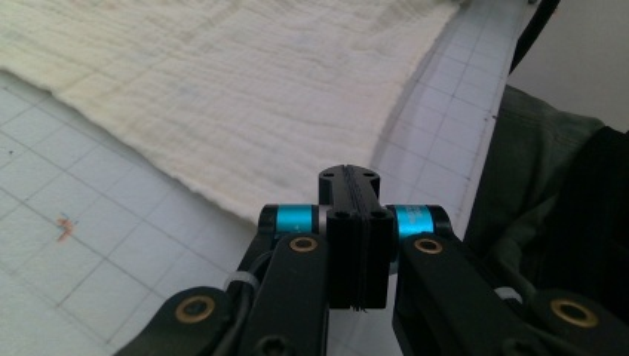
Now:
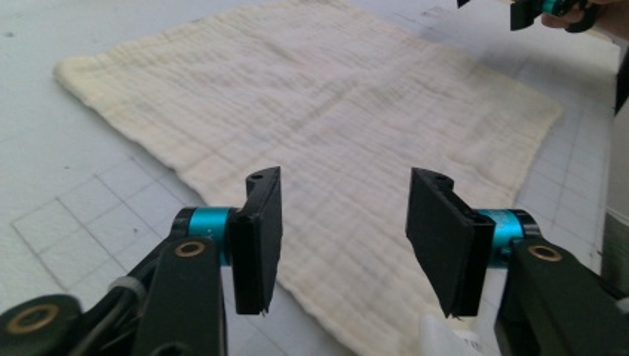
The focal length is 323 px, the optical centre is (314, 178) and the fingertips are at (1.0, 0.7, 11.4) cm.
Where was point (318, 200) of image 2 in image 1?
[208, 100]
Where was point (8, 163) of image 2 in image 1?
out of view
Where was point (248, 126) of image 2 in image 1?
[135, 44]
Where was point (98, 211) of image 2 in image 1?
out of view
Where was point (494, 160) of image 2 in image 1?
[397, 41]
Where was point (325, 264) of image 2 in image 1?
[214, 149]
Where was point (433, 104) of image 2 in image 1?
[338, 2]
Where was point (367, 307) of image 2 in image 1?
[256, 173]
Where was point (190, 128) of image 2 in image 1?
[68, 51]
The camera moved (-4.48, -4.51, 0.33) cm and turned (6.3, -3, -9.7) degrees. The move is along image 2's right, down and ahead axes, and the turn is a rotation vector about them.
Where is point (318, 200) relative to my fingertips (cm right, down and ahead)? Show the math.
In image 1: (208, 100)
Lens distortion: small
Corrected for the turn = (208, 100) rotated by (-6.3, 3, 9.7) degrees = (240, 123)
Disparity in x = 240 - 318 = -78 px
Pixels from centre = 240 - 314 = -74 px
Depth = (focal length × move right - pixels from centre × move ahead) / disparity = (323 × (-4.48) - (-74) × 0.33) / (-78) = (-1447.04 - (-24.42)) / (-78) = -1422.62 / (-78) = 18.2 cm
Right of the camera = (x - centre x) × depth / focal length = (318 - 314) × 18.2 / 323 = 0.2 cm
Down from the camera = (y - centre y) × depth / focal length = (200 - 178) × 18.2 / 323 = 1.2 cm
Offset = (right, down, depth) - fingertips = (0.2, 1.2, 18.2) - (1.0, 0.7, 11.4) = (-0.8, 0.5, 6.8) cm
If I closed now, would that point be between the fingertips? no
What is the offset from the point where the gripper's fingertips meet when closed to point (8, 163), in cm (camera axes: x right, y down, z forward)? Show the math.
In image 1: out of view, so can't triangulate
Estimated depth ≈ 16.8 cm
Right of the camera ≈ -16.1 cm
Down from the camera ≈ -0.7 cm
Offset = (right, down, depth) - fingertips = (-16.1, -0.7, 16.8) - (1.0, 0.7, 11.4) = (-17.1, -1.4, 5.4) cm
If I closed now, would that point be between the fingertips? no
